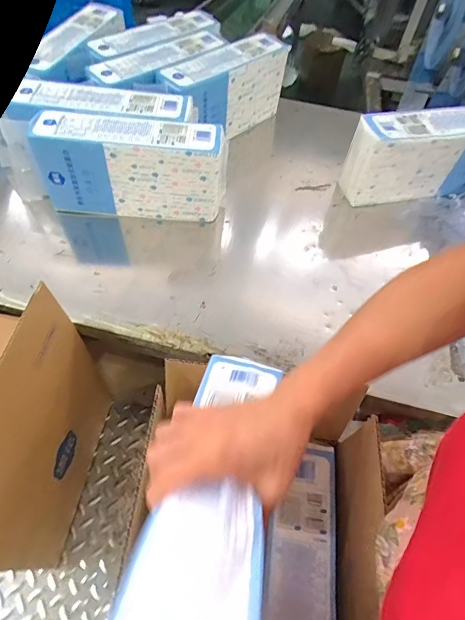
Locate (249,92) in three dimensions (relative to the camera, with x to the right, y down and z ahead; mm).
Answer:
(35, -461, 821)

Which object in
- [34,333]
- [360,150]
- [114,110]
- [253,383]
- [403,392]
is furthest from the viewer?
[360,150]

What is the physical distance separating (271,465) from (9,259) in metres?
0.588

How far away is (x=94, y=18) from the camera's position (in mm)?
843

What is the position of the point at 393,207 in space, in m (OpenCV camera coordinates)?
(0.337, -0.213, 0.809)

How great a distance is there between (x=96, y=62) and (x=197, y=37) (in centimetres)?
21.3

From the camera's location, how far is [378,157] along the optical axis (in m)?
0.716

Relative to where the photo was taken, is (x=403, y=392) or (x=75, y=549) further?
(x=75, y=549)

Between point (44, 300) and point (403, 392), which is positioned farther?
point (403, 392)

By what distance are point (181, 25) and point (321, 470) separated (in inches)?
36.06

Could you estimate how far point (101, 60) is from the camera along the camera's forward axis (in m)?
0.756

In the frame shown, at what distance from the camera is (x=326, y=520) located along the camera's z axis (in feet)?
1.681

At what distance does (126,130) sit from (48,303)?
1.038ft

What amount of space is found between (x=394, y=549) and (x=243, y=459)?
181 mm

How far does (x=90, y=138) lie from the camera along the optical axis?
24.69 inches

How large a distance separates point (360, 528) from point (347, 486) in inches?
2.16

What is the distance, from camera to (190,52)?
78.1 cm

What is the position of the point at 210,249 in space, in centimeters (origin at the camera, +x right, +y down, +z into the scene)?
(-4.7, -13.0, 83.4)

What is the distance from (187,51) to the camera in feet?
2.561

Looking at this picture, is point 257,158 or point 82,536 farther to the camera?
point 257,158

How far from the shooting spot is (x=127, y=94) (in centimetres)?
69.3

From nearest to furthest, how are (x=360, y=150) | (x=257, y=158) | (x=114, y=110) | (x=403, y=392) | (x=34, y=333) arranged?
(x=34, y=333), (x=403, y=392), (x=114, y=110), (x=360, y=150), (x=257, y=158)

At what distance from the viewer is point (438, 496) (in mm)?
233
